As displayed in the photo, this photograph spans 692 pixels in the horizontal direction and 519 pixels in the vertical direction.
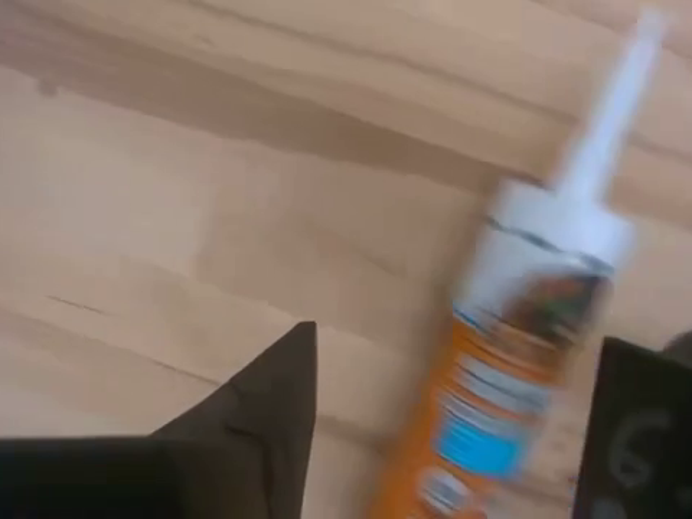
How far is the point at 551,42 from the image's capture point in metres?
0.193

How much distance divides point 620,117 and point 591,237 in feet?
0.184

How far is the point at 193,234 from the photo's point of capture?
21.6 cm

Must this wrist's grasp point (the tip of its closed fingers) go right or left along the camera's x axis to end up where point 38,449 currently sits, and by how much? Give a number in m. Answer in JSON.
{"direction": "left", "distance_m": 0.031}

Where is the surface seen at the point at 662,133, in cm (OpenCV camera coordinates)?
(13.3, -5.3, 19.8)

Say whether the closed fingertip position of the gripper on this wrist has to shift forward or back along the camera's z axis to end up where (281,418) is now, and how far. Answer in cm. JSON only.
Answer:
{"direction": "back", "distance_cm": 4.4}

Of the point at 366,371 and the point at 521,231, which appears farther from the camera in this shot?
the point at 366,371

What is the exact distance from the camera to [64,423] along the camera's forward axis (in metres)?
0.239

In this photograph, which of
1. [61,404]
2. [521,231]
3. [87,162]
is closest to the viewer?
[521,231]

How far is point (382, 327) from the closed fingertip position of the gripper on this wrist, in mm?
113

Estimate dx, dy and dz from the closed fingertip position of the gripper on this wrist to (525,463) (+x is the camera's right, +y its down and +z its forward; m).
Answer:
(0.018, 0.010, -0.042)

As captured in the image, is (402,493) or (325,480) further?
(325,480)

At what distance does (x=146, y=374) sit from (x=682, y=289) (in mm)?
255

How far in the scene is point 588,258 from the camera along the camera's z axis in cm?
18.4

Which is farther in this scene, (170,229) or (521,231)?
(170,229)

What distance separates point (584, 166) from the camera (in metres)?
0.202

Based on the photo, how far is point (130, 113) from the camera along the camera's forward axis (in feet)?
0.675

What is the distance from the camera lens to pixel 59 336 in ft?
0.752

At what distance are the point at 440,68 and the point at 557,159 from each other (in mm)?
63

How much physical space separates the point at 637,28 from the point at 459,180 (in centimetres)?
9.2

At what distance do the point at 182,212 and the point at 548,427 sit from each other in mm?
189

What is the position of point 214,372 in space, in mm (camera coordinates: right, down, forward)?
(-65, 56, 229)

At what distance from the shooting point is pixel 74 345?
23.0 centimetres

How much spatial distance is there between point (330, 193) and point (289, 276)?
4.3 centimetres

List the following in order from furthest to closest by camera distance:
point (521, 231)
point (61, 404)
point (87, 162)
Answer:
1. point (61, 404)
2. point (87, 162)
3. point (521, 231)

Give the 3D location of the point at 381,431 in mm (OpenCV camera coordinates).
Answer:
(17, 85, 232)

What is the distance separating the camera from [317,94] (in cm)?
20.1
